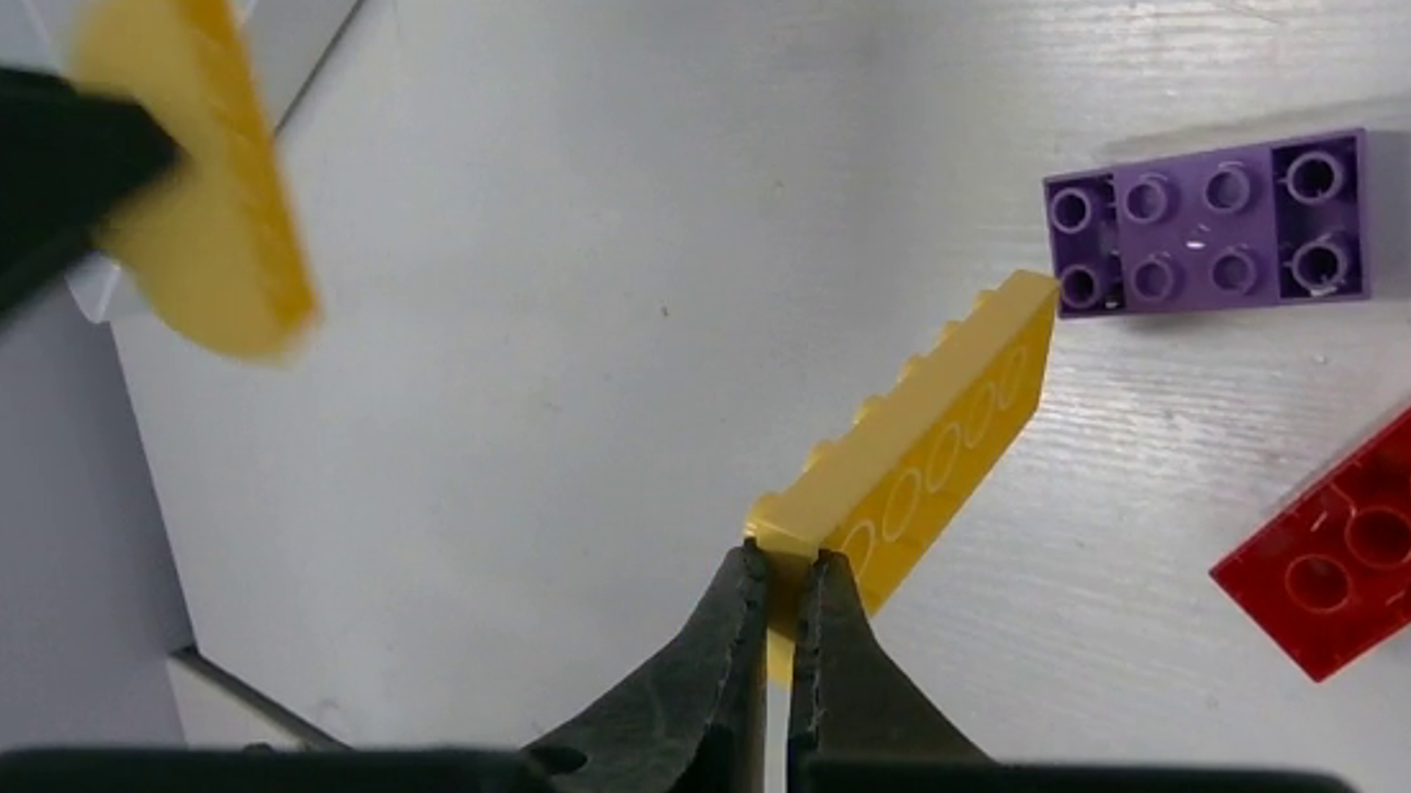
### To get to the yellow lego near (878, 491), what vertical direction in the photo does the purple lego near (1245, 224) need to move in?
down

### Where is the yellow lego near (878, 491) relative to the purple lego near (1245, 224) in the image, left or right?
left

### Is the purple lego near (1245, 224) broader than 70 mm?
no

